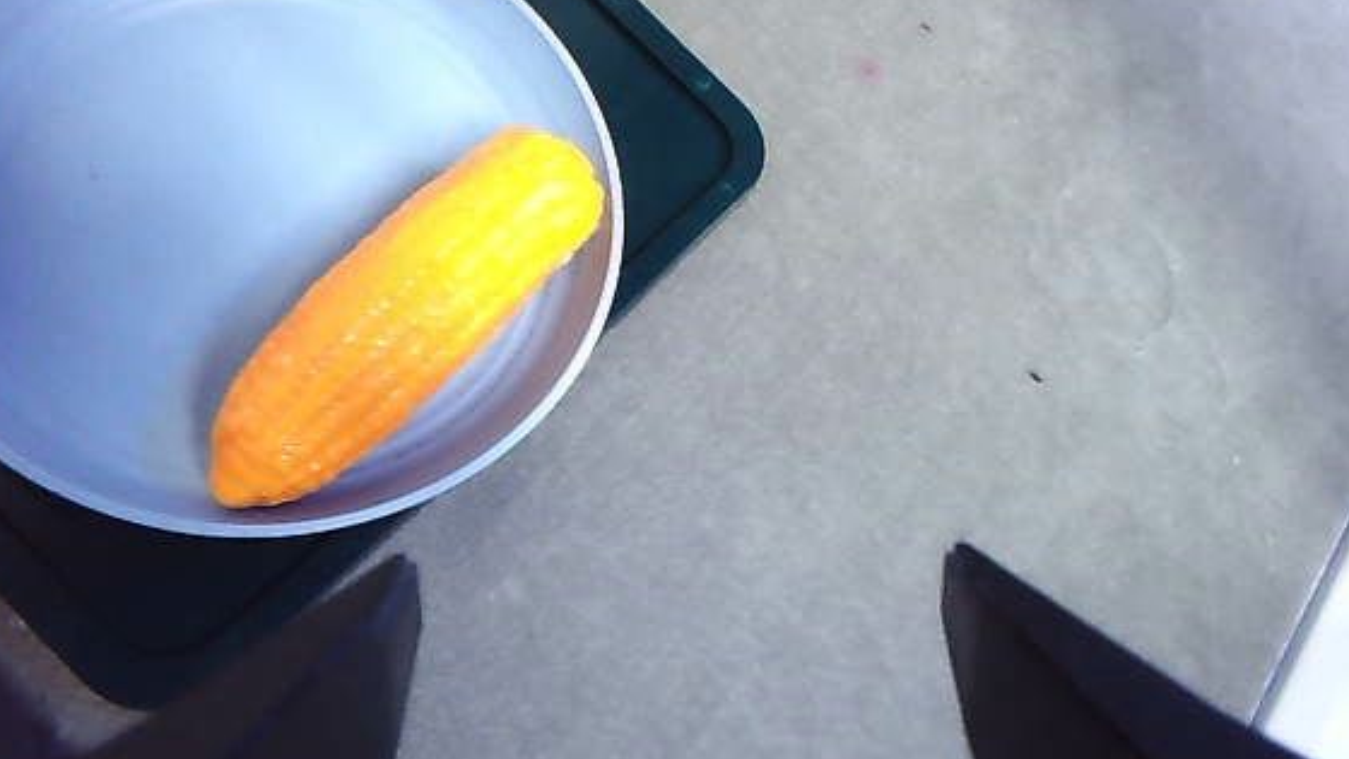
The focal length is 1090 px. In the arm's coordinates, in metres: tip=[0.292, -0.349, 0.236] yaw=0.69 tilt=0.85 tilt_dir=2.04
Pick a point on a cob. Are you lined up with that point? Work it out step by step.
Cob: at (408, 319)
Where the gripper would land, going straight down: (504, 752)
Error right in the picture ≈ -0.040 m
Error up in the picture ≈ 0.103 m
Picture right, in the arm's axes = (cos(yaw), sin(yaw)) = (cos(0.69), sin(0.69)) = (0.771, 0.637)
Picture up, in the arm's axes = (-sin(yaw), cos(yaw)) = (-0.637, 0.771)
Move = error right × picture right + error up × picture up = -0.040 × (0.771, 0.637) + 0.103 × (-0.637, 0.771) = (-0.096, 0.054) m
Target = tip + move = (0.292, -0.349) + (-0.096, 0.054) = (0.196, -0.295) m
Length of the move = √((-0.096)² + 0.054²) = 0.110 m
Lined up (within 0.02 m)? 0.110 ≥ 0.02, so no
